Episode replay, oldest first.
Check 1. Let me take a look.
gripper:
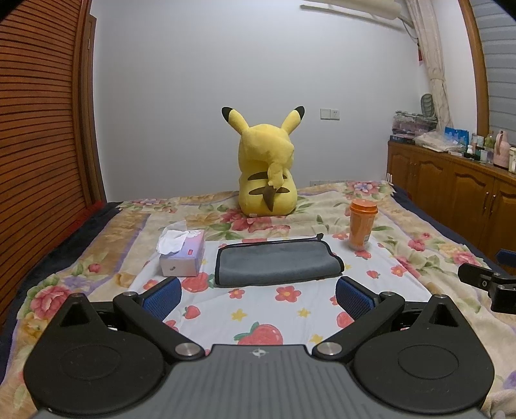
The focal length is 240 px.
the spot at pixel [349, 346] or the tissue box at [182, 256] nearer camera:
the spot at pixel [349, 346]
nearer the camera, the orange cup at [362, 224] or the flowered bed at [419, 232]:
the orange cup
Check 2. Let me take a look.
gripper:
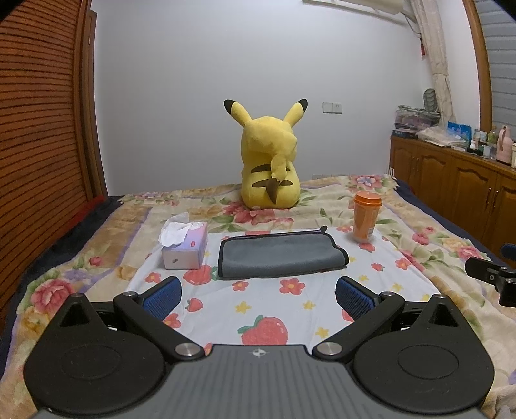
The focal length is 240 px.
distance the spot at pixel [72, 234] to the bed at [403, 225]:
1164 mm
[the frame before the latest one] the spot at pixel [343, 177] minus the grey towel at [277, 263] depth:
1423 mm
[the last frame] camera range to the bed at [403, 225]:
757 mm
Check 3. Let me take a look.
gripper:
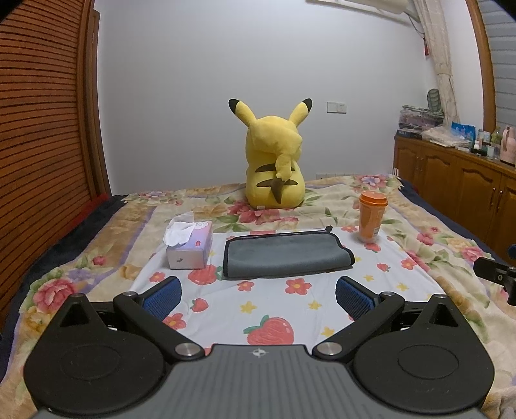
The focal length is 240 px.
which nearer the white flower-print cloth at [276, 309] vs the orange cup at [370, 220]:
the white flower-print cloth
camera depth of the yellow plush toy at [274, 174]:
875 mm
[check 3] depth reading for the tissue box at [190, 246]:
533 mm
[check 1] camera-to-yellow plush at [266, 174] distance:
897 mm
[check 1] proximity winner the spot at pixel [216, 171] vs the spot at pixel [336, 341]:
the spot at pixel [336, 341]
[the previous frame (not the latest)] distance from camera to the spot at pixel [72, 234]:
628 mm
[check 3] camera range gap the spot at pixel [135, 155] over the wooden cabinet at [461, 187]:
621 mm
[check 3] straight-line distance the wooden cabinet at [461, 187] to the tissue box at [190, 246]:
1587 mm
